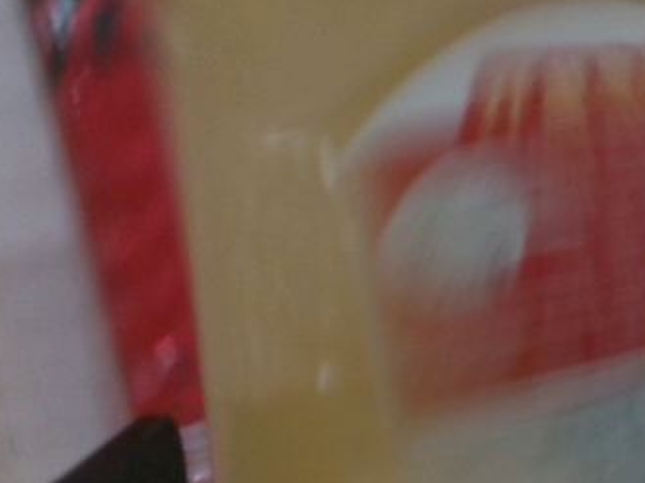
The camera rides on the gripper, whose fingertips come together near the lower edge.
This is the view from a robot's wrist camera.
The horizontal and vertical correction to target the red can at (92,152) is 3 in to the left and 1 in up.
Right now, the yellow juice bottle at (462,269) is 3 in from the gripper tips.
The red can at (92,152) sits 8 in from the camera.
